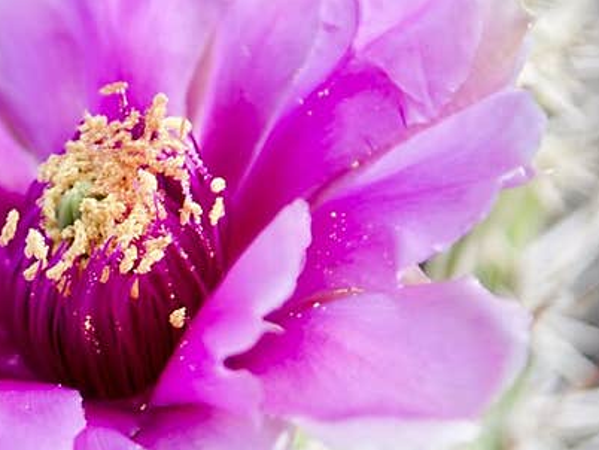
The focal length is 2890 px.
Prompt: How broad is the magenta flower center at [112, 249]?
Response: 0.013 metres

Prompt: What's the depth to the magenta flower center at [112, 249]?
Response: 0.173 metres

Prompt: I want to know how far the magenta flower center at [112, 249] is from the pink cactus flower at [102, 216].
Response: 0.002 metres

